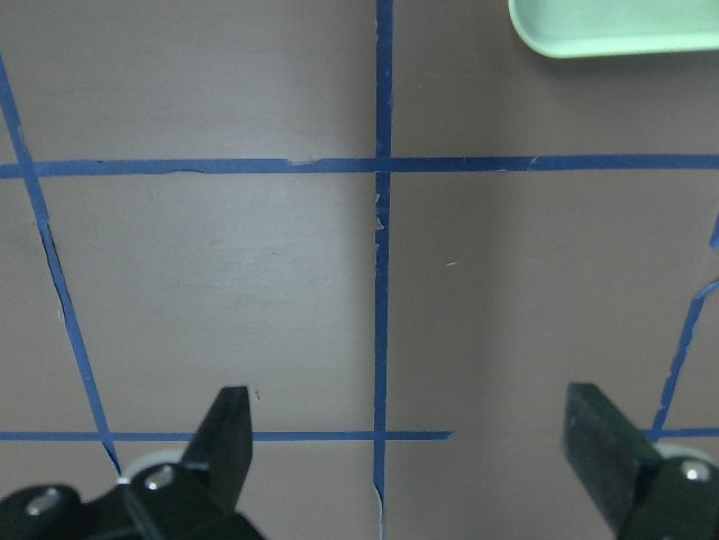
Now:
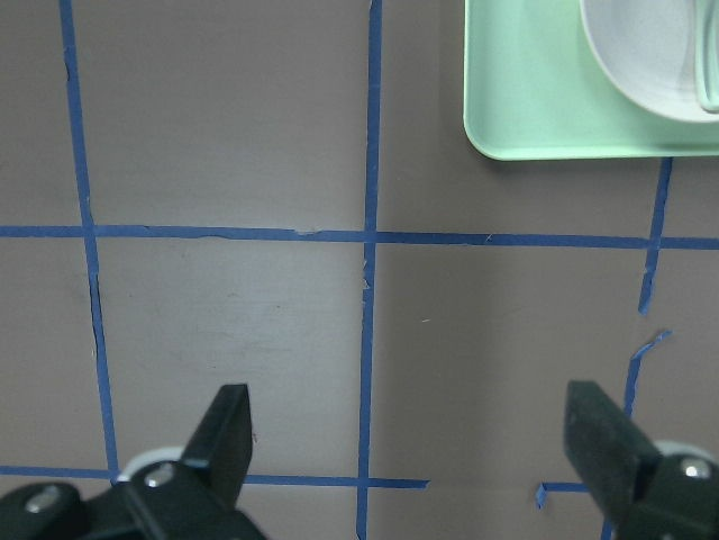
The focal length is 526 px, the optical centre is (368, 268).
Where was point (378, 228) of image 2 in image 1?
[393, 154]
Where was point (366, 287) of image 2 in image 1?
[380, 227]
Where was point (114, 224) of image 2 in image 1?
[57, 160]
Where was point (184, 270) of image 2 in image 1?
[154, 214]
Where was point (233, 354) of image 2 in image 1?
[224, 309]
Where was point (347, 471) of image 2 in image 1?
[362, 426]
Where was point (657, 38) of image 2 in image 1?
out of view
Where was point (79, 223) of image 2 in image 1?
[13, 160]
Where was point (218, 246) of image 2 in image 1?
[193, 183]
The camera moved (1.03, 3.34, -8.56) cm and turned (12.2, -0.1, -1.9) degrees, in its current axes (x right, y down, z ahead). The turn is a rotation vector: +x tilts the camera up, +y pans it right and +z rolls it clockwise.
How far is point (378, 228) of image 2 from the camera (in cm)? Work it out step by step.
In image 1: (393, 154)
Lens distortion: small
Corrected for the turn = (393, 154) rotated by (-12.2, 0.1, 1.9) degrees = (395, 269)
Disparity in y = 269 - 228 = 41 px
Pixels from centre = 269 - 268 = 1 px
Depth = (focal length * move down - pixels from centre * move ahead) / disparity = (526 * 3.34 - 1 * (-8.56)) / 41 = (1756.84 - (-8.56)) / 41 = 1765.4 / 41 = 43.1 cm
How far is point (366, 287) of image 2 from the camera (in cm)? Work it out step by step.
In image 1: (380, 227)
Lens distortion: small
Corrected for the turn = (380, 227) rotated by (-12.2, 0.1, 1.9) degrees = (380, 340)
Disparity in y = 340 - 287 = 53 px
Pixels from centre = 340 - 268 = 72 px
Depth = (focal length * move down - pixels from centre * move ahead) / disparity = (526 * 3.34 - 72 * (-8.56)) / 53 = (1756.84 - (-616.32)) / 53 = 2373.16 / 53 = 44.8 cm
